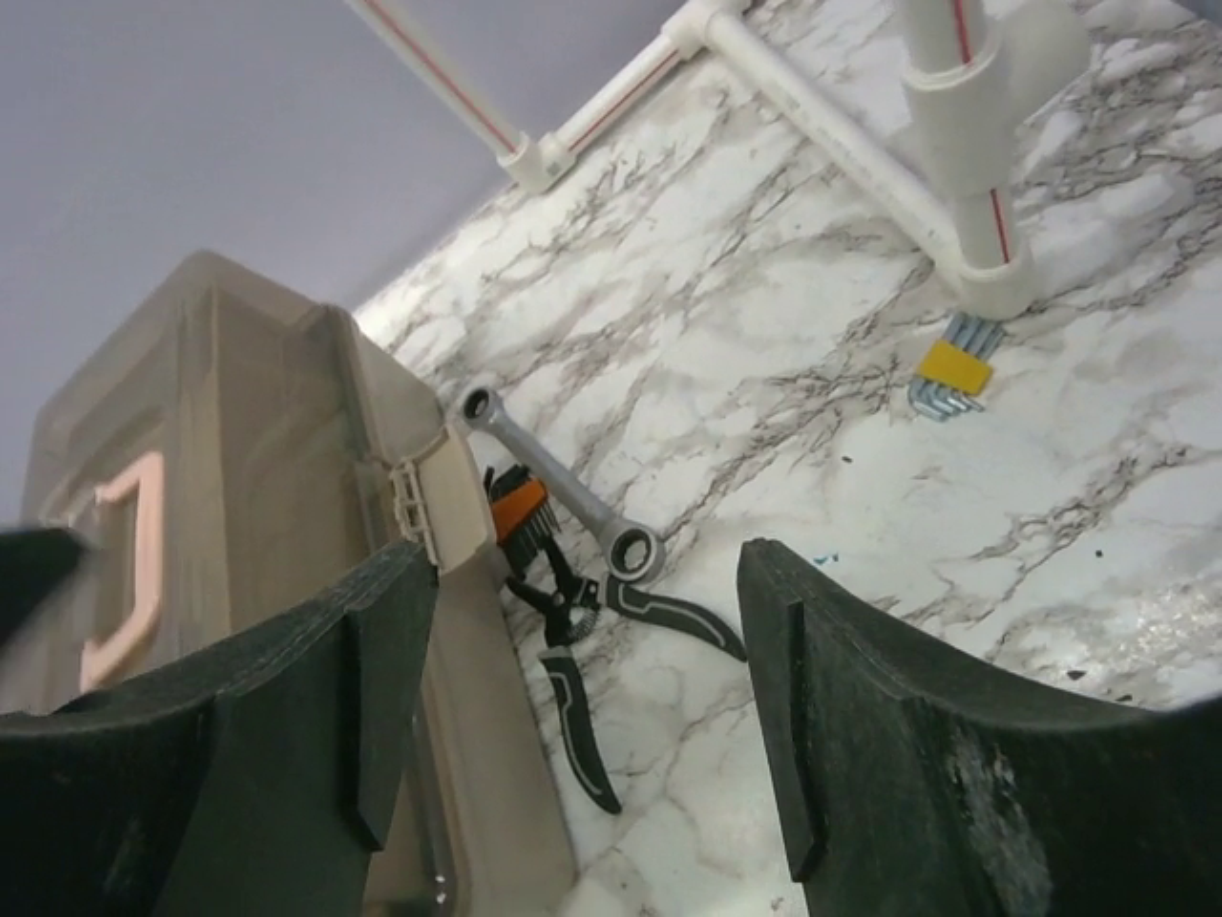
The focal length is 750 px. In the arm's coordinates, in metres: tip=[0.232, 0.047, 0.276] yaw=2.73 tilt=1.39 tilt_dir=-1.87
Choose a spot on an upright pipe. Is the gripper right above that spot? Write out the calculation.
Upright pipe: at (965, 134)
Where the gripper would land: (914, 724)
Error right in the image ≈ 0.090 m
Error up in the image ≈ 0.181 m
Image right, in the arm's axes = (cos(yaw), sin(yaw)) = (cos(2.73), sin(2.73)) = (-0.916, 0.400)
Image up, in the arm's axes = (-sin(yaw), cos(yaw)) = (-0.400, -0.916)
Move = error right × image right + error up × image up = 0.090 × (-0.916, 0.400) + 0.181 × (-0.400, -0.916) = (-0.155, -0.130) m
Target = tip + move = (0.232, 0.047) + (-0.155, -0.130) = (0.077, -0.083) m
Distance to move = √((-0.155)² + (-0.130)²) = 0.202 m
Lined up (within 0.02 m)? 0.202 ≥ 0.02, so no
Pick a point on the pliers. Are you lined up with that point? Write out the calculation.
Pliers: at (581, 730)
Where the gripper would land: (914, 724)
Error right in the image ≈ -0.182 m
Error up in the image ≈ 0.012 m
Image right, in the arm's axes = (cos(yaw), sin(yaw)) = (cos(2.73), sin(2.73)) = (-0.916, 0.400)
Image up, in the arm's axes = (-sin(yaw), cos(yaw)) = (-0.400, -0.916)
Move = error right × image right + error up × image up = -0.182 × (-0.916, 0.400) + 0.012 × (-0.400, -0.916) = (0.162, -0.084) m
Target = tip + move = (0.232, 0.047) + (0.162, -0.084) = (0.394, -0.037) m
Distance to move = √(0.162² + (-0.084)²) = 0.182 m
Lined up (within 0.02 m)? 0.182 ≥ 0.02, so no
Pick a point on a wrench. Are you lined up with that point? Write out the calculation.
Wrench: at (564, 488)
Where the gripper would land: (914, 724)
Error right in the image ≈ -0.197 m
Error up in the image ≈ 0.171 m
Image right, in the arm's axes = (cos(yaw), sin(yaw)) = (cos(2.73), sin(2.73)) = (-0.916, 0.400)
Image up, in the arm's axes = (-sin(yaw), cos(yaw)) = (-0.400, -0.916)
Move = error right × image right + error up × image up = -0.197 × (-0.916, 0.400) + 0.171 × (-0.400, -0.916) = (0.112, -0.235) m
Target = tip + move = (0.232, 0.047) + (0.112, -0.235) = (0.344, -0.188) m
Distance to move = √(0.112² + (-0.235)²) = 0.260 m
Lined up (within 0.02 m)? 0.260 ≥ 0.02, so no
